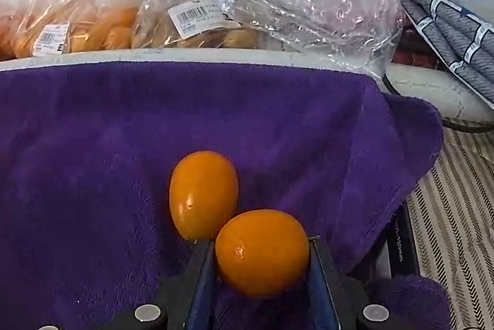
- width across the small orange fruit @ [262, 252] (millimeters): 31
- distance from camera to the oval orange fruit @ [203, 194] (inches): 5.5
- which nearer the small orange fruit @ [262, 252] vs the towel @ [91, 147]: small orange fruit
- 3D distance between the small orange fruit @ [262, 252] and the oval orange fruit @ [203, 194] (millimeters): 45
